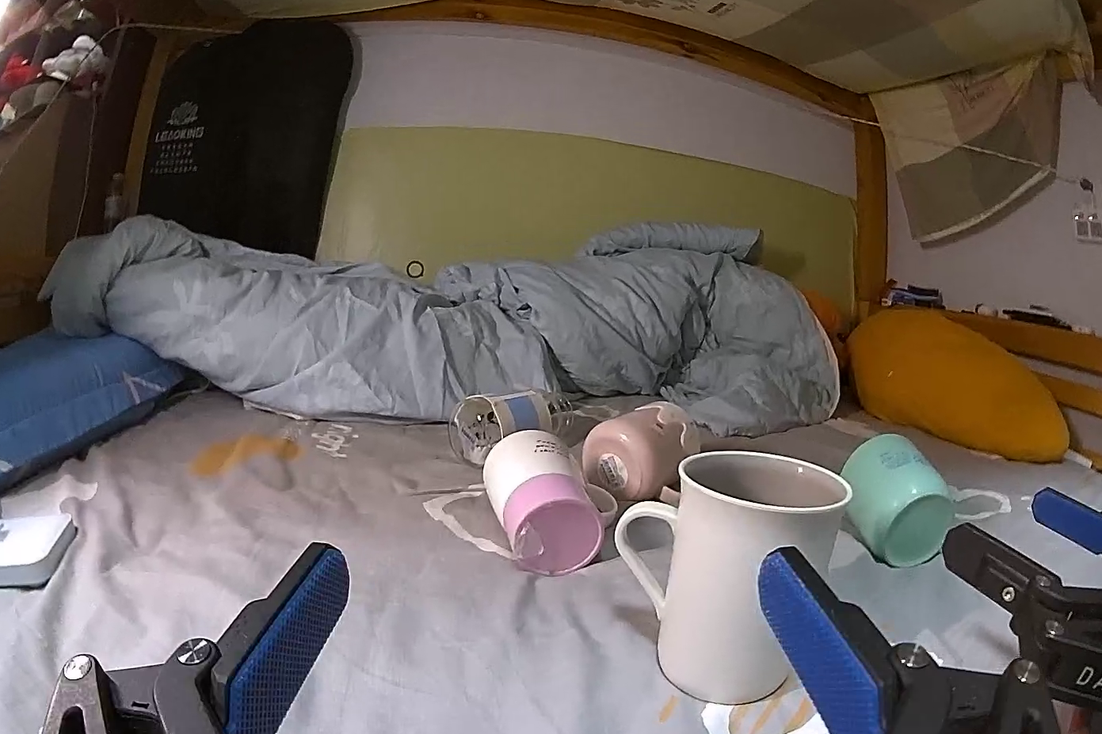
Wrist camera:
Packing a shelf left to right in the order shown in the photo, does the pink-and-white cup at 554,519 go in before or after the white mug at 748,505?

Before.

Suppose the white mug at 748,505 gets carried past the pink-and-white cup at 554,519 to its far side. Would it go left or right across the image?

Left.

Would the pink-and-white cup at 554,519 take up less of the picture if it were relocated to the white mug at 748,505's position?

No.

